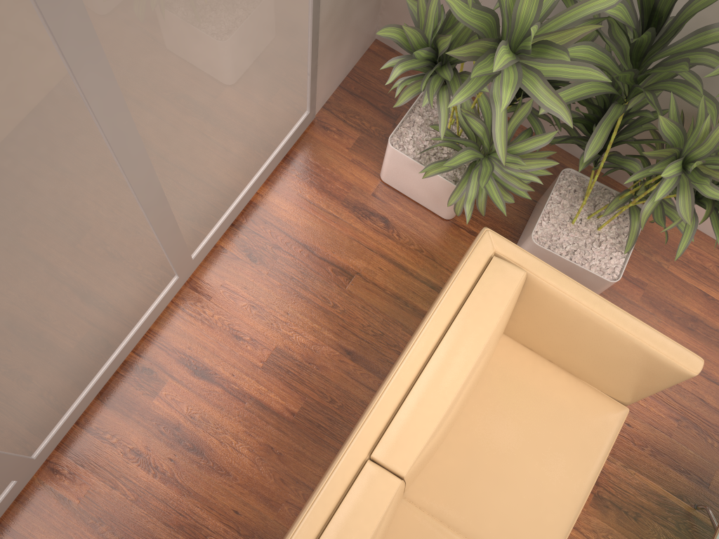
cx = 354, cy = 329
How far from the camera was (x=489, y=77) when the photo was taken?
1799 mm

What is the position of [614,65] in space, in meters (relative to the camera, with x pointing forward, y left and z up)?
(1.99, -0.84, 0.85)

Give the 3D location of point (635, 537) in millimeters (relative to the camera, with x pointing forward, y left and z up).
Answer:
(2668, -1208, -894)

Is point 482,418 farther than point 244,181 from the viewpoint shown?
No

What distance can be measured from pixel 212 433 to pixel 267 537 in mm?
487

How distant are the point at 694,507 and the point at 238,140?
2.50 metres

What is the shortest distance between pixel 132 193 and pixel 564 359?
166 cm

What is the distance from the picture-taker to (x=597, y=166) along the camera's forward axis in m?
2.61

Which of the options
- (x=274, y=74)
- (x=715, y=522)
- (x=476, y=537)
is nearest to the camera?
(x=476, y=537)

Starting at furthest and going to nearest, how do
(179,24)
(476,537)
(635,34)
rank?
(476,537), (635,34), (179,24)

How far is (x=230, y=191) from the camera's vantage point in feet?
8.77

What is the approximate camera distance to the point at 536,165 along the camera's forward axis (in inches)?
89.5

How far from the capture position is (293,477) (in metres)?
2.61

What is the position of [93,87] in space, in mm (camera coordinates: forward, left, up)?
(1511, 637, 591)

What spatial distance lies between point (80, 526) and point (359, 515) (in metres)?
1.34

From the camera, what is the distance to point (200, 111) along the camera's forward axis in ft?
6.74

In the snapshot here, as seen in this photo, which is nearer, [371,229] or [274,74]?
[274,74]

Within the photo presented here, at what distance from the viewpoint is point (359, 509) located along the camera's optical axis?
1.80 metres

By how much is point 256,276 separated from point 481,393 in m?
1.16

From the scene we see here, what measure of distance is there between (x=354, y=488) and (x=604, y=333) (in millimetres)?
1011

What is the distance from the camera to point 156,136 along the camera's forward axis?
1903mm

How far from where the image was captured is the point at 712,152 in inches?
65.8

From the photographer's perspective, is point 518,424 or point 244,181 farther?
point 244,181
